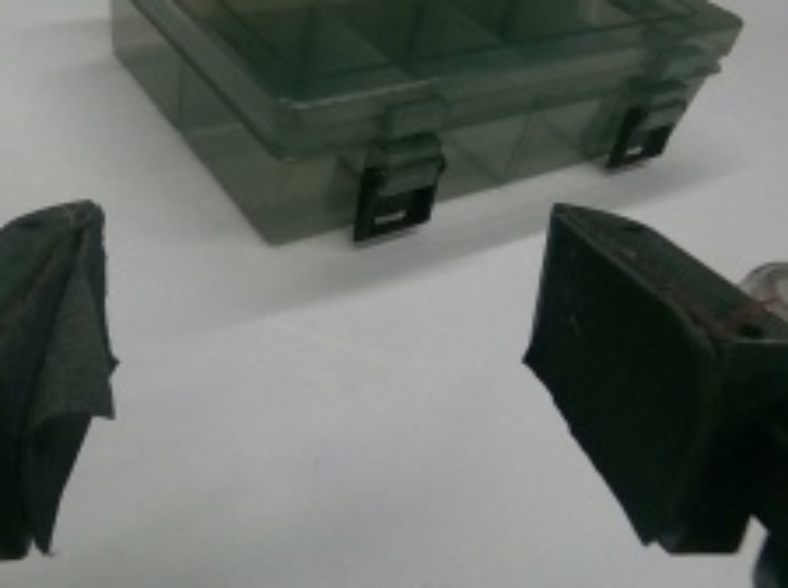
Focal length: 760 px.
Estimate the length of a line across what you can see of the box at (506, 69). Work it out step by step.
Actual size ~ 21.0 cm
Edges: (139, 82), (716, 62)
Size in pixels = sqrt((716 - 139)**2 + (82 - 62)**2) = 577 px
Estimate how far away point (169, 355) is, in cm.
18.9
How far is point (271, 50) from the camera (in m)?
0.211
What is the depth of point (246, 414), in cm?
18.0
